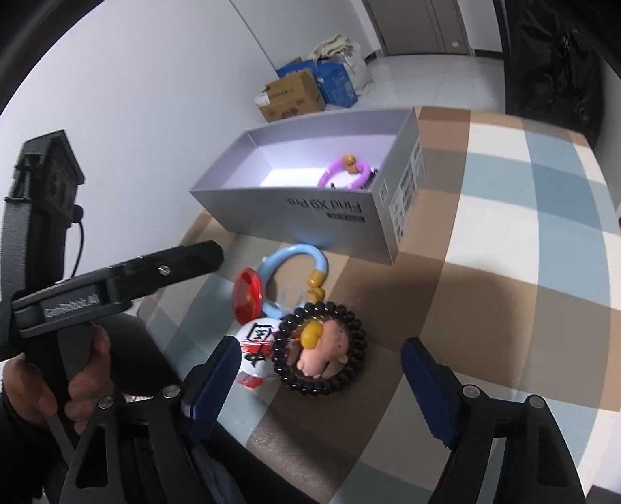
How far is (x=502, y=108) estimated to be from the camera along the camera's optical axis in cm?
80.0

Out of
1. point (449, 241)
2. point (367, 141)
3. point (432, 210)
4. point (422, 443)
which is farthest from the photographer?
point (367, 141)

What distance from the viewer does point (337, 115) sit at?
18.3cm

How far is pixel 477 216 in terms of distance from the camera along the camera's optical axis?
0.14 meters

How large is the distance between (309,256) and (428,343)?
10.5 centimetres

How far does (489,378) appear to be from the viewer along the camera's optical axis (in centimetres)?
8.8

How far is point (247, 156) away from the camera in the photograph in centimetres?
25.6

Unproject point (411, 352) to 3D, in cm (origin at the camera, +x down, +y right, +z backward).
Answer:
(4.1, 4.1, -9.0)

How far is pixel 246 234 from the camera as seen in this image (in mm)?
235

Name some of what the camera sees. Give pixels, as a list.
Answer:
- black bead bracelet (358,344)

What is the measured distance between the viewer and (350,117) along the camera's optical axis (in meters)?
0.18

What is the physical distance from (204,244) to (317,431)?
0.12m

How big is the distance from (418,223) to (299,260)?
9.1 centimetres

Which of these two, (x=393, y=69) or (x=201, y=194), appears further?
(x=393, y=69)

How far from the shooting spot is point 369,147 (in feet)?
0.64

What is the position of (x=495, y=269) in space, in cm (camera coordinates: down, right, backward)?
(0.8, 11.0, -11.9)

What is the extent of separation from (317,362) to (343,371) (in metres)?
0.01

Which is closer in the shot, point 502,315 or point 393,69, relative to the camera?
point 502,315
